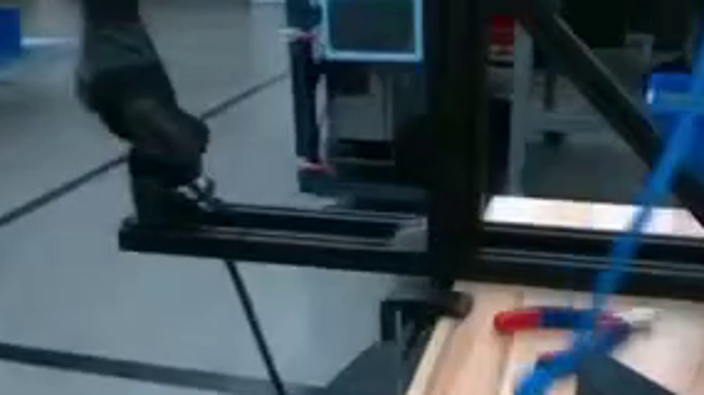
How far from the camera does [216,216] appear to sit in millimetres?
667

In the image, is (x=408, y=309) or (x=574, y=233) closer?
(x=408, y=309)

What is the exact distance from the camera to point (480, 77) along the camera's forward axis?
53.3 centimetres

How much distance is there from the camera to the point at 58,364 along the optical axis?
1.92 metres

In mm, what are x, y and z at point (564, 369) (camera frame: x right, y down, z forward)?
(126, 101, 457)

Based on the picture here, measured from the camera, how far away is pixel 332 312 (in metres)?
2.07

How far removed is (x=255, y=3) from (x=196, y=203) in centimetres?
569.7

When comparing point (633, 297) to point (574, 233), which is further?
point (574, 233)

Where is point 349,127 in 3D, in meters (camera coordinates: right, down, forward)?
(-0.001, -0.223, 2.600)

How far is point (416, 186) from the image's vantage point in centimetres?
253.3

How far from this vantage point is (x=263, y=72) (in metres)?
4.54

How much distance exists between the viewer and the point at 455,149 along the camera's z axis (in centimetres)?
55.3

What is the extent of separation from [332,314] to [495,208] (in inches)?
54.27

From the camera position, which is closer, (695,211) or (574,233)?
(695,211)

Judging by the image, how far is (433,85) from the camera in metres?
0.54

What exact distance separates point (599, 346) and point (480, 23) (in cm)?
22.0

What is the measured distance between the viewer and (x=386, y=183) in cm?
258.6

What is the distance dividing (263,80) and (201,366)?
275.7 centimetres

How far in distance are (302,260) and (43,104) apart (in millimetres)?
4045

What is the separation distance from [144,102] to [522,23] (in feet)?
0.92

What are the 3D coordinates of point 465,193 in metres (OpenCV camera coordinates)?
(0.081, -0.002, 0.563)
